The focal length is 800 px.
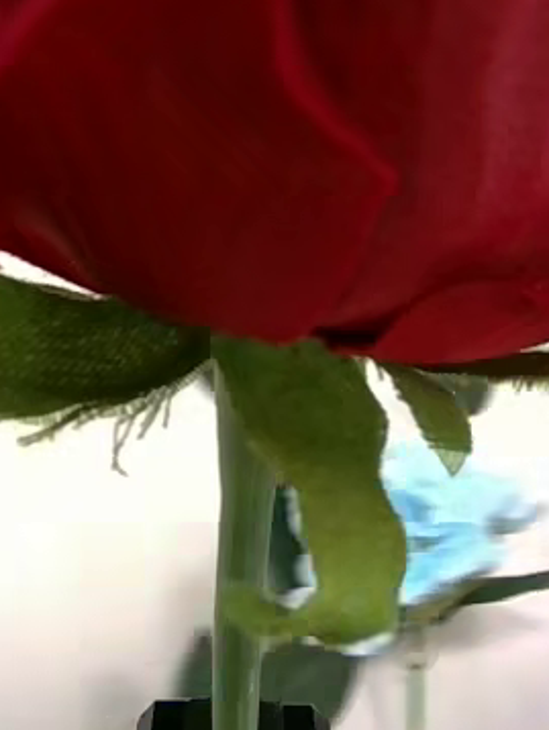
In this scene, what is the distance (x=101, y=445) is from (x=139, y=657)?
93 mm

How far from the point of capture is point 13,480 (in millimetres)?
331

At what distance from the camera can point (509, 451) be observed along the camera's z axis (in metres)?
0.56

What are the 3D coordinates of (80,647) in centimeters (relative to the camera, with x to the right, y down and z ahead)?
(-8.0, 11.7, 33.2)

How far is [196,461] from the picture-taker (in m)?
0.39

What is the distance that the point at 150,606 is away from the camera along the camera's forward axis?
356 mm

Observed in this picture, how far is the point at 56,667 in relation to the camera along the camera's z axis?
12.72 inches

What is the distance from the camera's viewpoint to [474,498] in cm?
38.6

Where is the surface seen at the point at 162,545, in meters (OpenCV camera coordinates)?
(-0.051, 0.082, 0.368)

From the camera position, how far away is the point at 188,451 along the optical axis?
0.39 metres

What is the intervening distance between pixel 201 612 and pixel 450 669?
0.570 feet

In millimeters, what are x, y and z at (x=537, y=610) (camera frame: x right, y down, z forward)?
(170, 159, 532)

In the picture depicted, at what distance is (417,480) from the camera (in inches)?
15.47

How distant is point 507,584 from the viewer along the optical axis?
456mm
